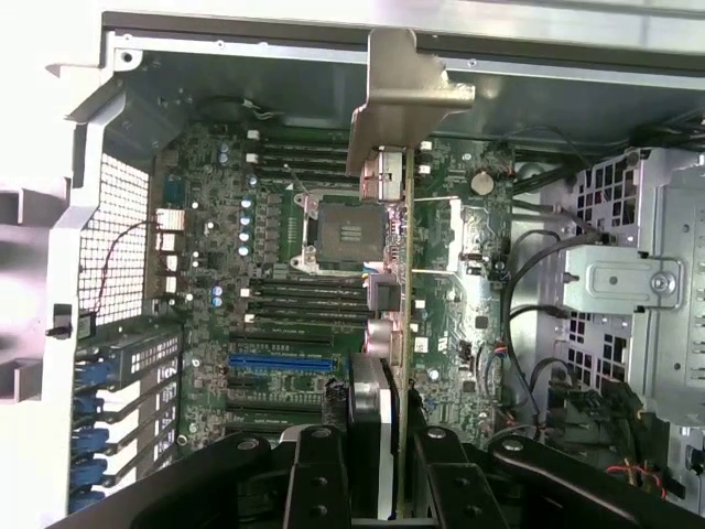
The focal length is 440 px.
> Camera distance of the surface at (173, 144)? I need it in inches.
14.2 inches
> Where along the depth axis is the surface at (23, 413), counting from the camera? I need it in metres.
0.396 metres
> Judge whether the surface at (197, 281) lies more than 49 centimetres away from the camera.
No
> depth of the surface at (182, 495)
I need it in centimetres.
8.1 centimetres
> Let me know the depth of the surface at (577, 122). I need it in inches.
12.8 inches
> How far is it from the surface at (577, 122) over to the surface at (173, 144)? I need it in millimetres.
322 millimetres
